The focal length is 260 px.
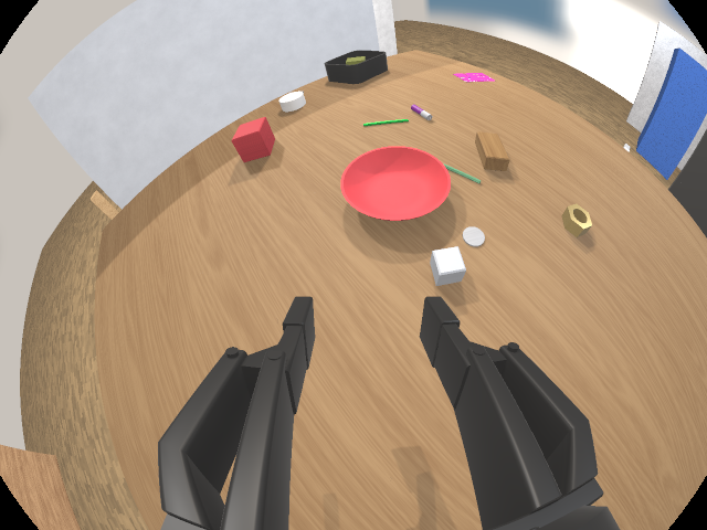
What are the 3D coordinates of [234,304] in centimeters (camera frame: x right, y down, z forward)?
(-11.9, 3.9, 23.5)

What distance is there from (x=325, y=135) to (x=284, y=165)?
8.1cm

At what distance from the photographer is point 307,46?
1.822ft

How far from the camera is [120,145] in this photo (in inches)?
16.67

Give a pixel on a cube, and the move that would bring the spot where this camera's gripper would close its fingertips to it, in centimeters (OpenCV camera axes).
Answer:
[447,266], offset (6.7, -2.6, 6.6)

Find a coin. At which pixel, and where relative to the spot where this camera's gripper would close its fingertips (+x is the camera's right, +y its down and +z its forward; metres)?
(473,236), offset (0.107, -0.055, 0.099)

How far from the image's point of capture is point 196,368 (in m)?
0.207

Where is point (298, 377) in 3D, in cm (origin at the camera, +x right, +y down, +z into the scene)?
(-2.0, 4.1, 8.7)

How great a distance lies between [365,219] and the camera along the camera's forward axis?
0.851ft

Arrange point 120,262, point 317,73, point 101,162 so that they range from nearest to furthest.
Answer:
point 120,262 → point 101,162 → point 317,73

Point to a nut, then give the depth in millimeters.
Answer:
(572, 223), 201 millimeters

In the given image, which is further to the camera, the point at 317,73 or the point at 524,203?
the point at 317,73

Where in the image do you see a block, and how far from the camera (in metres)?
(492, 151), 0.256 metres

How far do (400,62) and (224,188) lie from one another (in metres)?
0.533

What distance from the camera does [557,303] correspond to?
0.595ft

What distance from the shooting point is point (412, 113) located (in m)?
0.354

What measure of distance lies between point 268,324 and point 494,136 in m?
0.347

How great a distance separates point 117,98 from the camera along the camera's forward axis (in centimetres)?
33.8

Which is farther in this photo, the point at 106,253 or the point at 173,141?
the point at 173,141

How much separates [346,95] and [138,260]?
0.470 metres

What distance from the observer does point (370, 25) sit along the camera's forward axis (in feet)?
1.921

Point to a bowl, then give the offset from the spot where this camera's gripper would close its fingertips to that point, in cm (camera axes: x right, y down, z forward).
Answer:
[396, 183], offset (3.9, -11.8, 14.5)
